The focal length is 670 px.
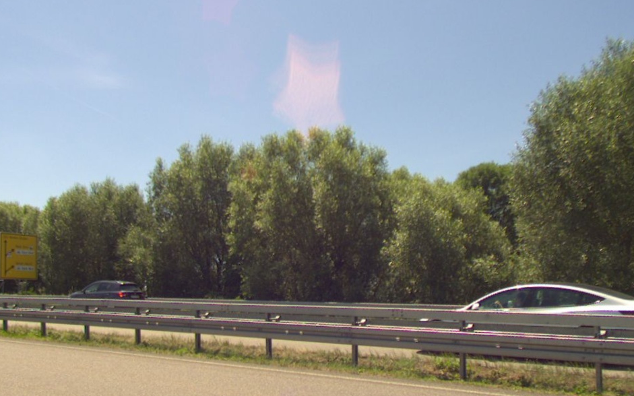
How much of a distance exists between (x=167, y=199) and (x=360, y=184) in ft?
38.4

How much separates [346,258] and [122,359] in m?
20.2

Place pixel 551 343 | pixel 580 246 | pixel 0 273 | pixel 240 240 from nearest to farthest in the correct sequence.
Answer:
pixel 551 343
pixel 580 246
pixel 240 240
pixel 0 273

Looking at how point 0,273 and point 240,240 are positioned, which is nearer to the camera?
point 240,240

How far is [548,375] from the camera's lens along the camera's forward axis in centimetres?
1023

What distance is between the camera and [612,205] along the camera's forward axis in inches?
1043

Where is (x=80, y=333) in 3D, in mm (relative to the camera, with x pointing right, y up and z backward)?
(-6549, -3607, -17862)

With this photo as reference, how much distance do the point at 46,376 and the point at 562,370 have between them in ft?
26.3

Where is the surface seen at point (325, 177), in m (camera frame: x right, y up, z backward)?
(0.35, 0.91, -32.43)

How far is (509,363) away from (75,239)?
139 feet

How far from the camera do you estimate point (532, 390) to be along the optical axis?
8.82 metres

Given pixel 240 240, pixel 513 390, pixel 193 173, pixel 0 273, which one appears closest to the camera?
pixel 513 390

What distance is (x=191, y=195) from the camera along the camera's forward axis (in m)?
37.7

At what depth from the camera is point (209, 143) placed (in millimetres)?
41265

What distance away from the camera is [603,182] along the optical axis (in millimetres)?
27099

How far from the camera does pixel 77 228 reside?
167 feet

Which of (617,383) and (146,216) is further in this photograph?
(146,216)

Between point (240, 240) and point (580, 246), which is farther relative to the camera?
point (240, 240)

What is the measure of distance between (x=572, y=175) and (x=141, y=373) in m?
21.5

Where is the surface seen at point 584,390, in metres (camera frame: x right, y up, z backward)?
(3.49, -2.45, -8.91)

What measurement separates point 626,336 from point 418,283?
20111 millimetres

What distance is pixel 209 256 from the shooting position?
4054 centimetres

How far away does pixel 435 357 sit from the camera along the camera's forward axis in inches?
505
